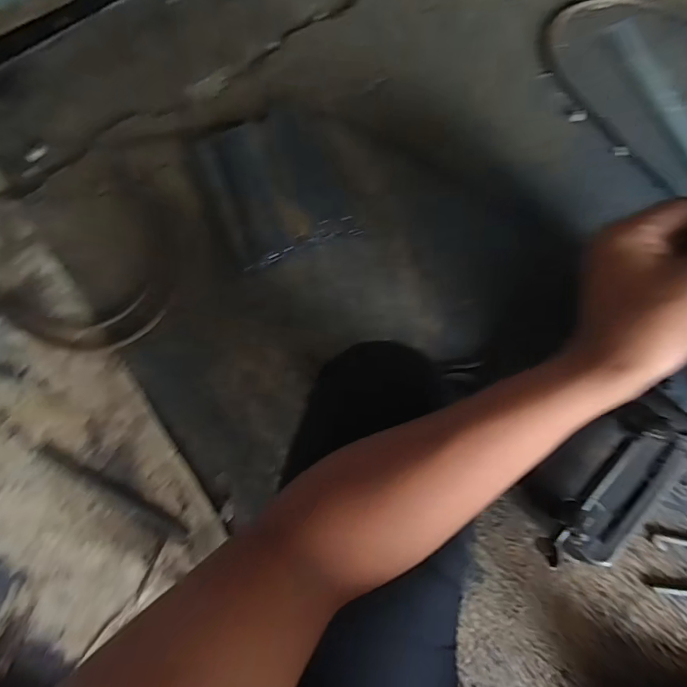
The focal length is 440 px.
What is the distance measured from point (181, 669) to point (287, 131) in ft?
3.036

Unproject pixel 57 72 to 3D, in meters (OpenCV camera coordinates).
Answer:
(-0.617, -0.585, 0.954)

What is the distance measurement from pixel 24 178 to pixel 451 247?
912 millimetres

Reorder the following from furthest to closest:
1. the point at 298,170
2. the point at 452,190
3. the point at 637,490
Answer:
the point at 452,190
the point at 298,170
the point at 637,490

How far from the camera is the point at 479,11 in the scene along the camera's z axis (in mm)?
996

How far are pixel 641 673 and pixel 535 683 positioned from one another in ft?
0.518

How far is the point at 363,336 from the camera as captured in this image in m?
0.838

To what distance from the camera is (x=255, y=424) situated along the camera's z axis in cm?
80.6

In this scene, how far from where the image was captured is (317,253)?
83.3cm

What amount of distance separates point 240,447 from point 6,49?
3.461 ft

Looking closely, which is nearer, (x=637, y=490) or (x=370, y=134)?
(x=637, y=490)

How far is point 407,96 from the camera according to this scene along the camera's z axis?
0.943 metres

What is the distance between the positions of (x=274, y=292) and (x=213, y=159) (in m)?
0.317

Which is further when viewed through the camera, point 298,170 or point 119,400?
point 298,170

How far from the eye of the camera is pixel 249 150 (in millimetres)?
900

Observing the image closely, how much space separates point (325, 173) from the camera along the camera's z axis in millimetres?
890

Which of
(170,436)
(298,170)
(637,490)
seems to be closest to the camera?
(637,490)

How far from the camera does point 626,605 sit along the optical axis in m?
0.689

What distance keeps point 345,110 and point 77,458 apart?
0.850 m

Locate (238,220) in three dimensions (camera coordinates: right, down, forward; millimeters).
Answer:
(-201, -236, 848)

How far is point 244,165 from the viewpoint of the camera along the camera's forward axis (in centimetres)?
88.9

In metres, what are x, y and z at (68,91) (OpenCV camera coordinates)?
(-0.593, -0.542, 0.952)

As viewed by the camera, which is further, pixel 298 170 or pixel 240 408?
pixel 298 170
